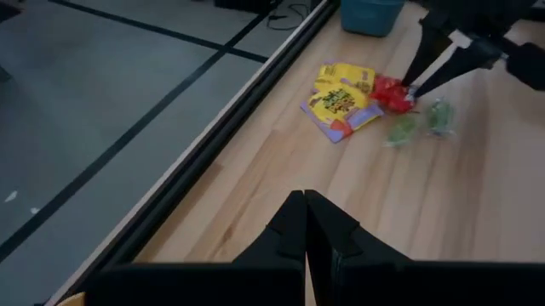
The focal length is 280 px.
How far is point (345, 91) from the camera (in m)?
0.367
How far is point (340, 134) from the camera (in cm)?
33.6
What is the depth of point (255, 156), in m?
0.324
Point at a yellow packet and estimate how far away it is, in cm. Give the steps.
Pixel: (339, 72)
Opposite edges: (318, 76), (373, 79)
Size in pixels = √((373 − 318)² + (79 − 76)²) = 55 px
Real size ≈ 7.8 cm
Distance = focal length × real size / size in pixels = 280 × 7.8 / 55 = 39.7 cm
